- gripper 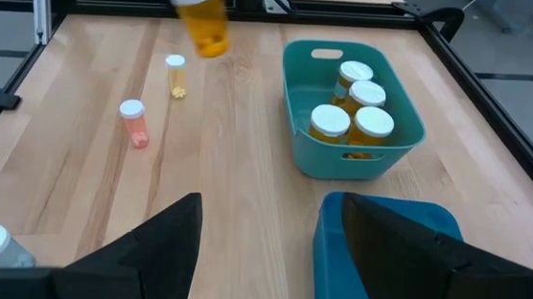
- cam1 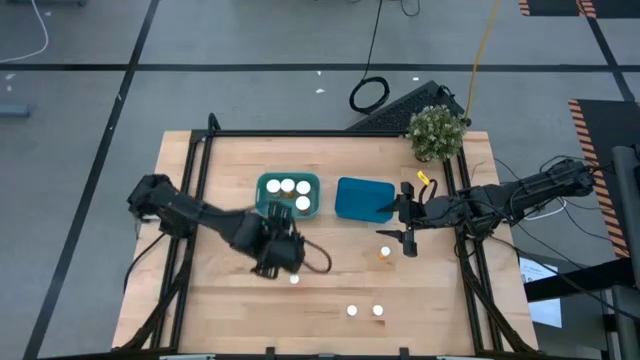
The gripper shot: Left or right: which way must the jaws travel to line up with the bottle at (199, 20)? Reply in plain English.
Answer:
Compared with the jaws, the bottle at (199, 20) is off to the left.
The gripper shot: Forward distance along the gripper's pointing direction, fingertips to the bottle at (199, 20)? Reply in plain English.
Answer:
The forward offset of the bottle at (199, 20) from the gripper's fingertips along the tool axis is 0.217 m.
